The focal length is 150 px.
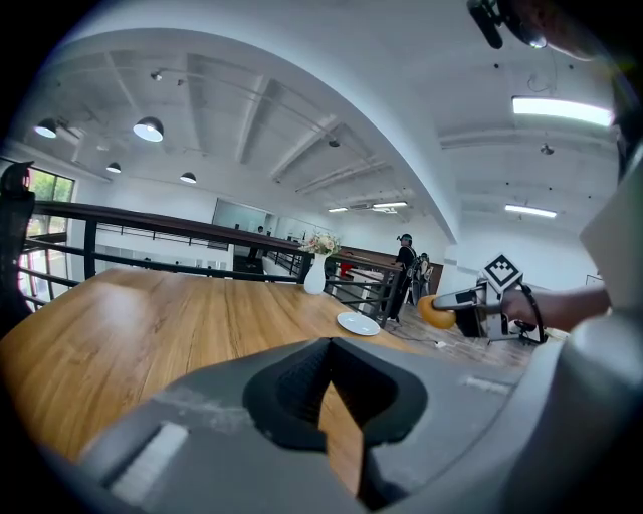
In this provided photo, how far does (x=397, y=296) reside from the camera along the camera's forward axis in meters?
2.523

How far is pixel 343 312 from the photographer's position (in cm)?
59.2

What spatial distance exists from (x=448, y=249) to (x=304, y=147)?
4982 mm

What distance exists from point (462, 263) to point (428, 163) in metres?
3.348

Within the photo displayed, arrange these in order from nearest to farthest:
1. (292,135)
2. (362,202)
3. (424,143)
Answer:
(424,143) < (292,135) < (362,202)

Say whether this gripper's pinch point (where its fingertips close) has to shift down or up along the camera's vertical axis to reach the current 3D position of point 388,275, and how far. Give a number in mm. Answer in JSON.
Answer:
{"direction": "down", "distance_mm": 153}

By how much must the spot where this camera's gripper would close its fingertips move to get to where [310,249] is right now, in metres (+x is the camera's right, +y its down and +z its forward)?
(-0.072, -0.100, 0.590)

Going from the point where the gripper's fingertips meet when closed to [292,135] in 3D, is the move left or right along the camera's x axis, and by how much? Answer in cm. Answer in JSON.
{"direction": "left", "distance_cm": 81.6}

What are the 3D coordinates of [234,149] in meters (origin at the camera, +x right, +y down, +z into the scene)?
(-2.947, -3.630, 3.900)

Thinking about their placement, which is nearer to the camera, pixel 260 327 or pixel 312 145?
pixel 260 327

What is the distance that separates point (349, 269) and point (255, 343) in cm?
225.3

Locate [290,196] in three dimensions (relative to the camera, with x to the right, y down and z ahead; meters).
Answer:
(-1.339, -2.517, 5.689)

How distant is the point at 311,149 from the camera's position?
3495 mm

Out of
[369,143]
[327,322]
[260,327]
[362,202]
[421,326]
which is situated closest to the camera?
[260,327]

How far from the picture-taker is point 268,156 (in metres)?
4.282

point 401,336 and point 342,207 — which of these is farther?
point 342,207

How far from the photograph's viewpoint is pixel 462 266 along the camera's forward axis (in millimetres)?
3504

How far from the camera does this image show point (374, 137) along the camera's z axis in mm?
1166

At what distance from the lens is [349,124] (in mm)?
1094

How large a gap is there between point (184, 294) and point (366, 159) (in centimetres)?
387.6

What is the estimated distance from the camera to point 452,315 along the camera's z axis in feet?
0.821

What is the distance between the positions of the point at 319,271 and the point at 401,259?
7.301ft

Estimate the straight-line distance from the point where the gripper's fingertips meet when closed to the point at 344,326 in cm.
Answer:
38.8

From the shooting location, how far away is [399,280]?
2.506 metres

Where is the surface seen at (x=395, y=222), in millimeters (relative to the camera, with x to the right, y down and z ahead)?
(2507, -1325, 5033)

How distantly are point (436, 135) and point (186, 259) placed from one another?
7.457 meters

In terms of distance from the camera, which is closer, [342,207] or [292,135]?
[292,135]
